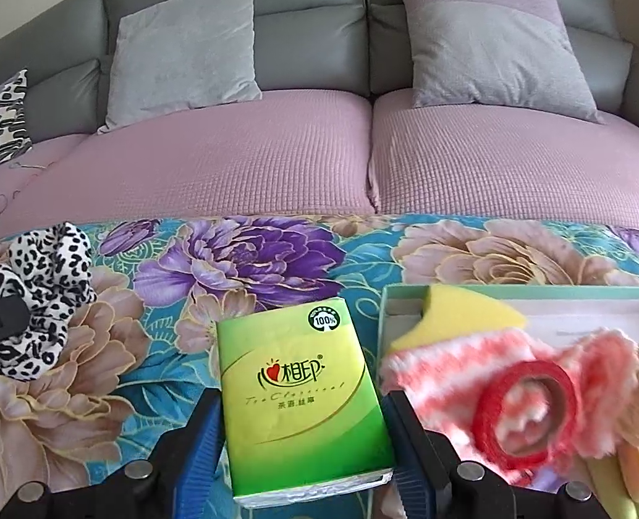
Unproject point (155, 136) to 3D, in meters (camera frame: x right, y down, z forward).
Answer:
(-0.310, -0.244, 0.657)

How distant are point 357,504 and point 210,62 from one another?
0.83 m

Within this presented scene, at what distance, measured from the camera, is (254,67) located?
2.689 ft

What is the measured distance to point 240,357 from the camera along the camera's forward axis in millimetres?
115

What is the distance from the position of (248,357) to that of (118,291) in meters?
0.28

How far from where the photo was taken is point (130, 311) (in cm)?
31.4

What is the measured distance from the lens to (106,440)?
0.707ft

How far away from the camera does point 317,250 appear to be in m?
0.35

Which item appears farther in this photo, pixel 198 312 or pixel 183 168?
pixel 183 168

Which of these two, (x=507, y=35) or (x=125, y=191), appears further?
(x=507, y=35)

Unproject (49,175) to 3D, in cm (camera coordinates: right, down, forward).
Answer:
(-55.8, -19.3, 63.8)

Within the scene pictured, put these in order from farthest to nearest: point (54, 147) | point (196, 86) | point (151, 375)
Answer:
point (54, 147) > point (196, 86) > point (151, 375)

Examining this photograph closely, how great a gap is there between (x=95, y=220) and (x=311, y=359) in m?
0.48

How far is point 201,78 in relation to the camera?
732 mm

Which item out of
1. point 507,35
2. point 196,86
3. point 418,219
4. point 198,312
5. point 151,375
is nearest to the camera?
point 151,375

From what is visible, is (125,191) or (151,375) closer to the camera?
(151,375)

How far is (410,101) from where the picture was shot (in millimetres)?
715

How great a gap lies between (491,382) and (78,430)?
278mm

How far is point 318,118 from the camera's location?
2.132ft

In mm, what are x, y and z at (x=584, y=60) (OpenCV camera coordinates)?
(691, -537, 711)

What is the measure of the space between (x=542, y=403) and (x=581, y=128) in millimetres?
640

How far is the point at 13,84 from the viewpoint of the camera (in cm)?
87.7

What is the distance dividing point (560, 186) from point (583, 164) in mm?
98
